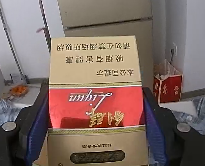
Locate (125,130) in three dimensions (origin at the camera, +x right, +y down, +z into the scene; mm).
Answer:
(13, 27, 103)

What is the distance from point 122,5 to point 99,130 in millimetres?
970

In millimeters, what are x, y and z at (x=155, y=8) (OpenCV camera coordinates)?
(458, -618, 1461)

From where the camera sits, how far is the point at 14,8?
144.4 centimetres

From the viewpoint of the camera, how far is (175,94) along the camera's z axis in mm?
1359

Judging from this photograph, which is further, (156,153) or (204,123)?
(204,123)

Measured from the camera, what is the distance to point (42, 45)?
1.652 meters

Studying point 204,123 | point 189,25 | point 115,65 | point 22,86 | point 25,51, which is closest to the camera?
point 115,65

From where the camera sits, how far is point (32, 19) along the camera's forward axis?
4.933ft

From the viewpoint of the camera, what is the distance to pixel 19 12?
1464 millimetres

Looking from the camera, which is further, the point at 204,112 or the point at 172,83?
the point at 172,83

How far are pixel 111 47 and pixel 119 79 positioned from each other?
2.1 centimetres

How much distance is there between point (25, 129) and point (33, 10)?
1616 mm

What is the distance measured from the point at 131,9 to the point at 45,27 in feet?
1.998

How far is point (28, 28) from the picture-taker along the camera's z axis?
1554 millimetres

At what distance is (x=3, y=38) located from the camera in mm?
1612

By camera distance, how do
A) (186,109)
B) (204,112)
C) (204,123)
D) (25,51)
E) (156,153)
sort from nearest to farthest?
(156,153), (204,123), (204,112), (186,109), (25,51)

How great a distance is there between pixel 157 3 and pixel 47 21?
3.192 ft

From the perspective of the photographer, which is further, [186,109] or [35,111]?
[186,109]

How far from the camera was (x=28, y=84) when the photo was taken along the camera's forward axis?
1.889 m

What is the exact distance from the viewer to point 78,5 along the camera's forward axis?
3.158 feet

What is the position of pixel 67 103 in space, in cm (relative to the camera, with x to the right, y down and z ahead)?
(-1.9, 1.2, 10.4)
